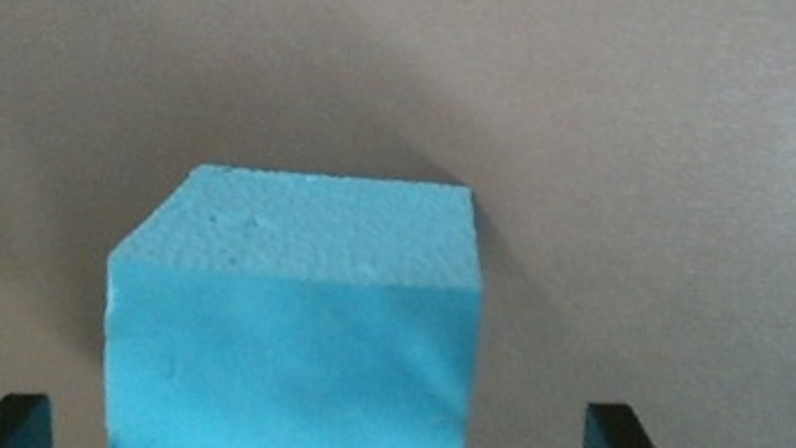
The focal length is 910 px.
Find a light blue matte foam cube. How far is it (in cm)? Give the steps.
Pixel: (292, 318)
Opposite edges: (107, 377), (467, 410)
Size in pixels = sqrt((467 - 107)^2 + (410 - 377)^2) = 362 px
Physical size ≈ 5.8 cm
Distance from the camera = focal length * physical size / size in pixels = 910 * 5.8 / 362 = 14.6 cm
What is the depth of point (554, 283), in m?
0.197
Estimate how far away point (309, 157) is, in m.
0.196
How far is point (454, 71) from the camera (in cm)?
19.0
